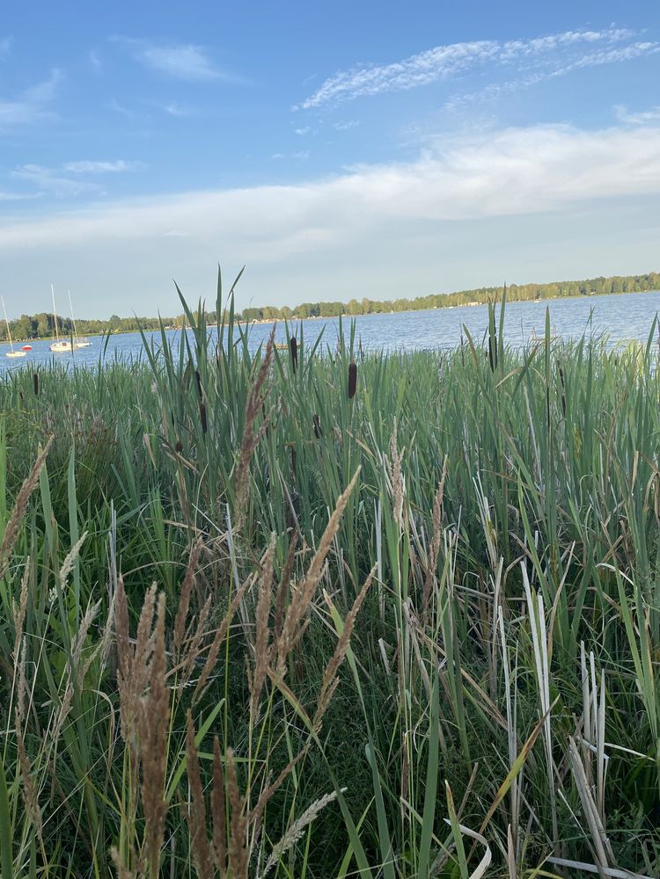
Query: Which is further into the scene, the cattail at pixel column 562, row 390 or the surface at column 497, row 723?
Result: The cattail at pixel column 562, row 390 is further away.
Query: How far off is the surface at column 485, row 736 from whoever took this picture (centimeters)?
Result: Maybe 294.0 centimeters.
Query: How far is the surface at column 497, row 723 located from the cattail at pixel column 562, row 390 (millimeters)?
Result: The distance is about 1519 millimeters.
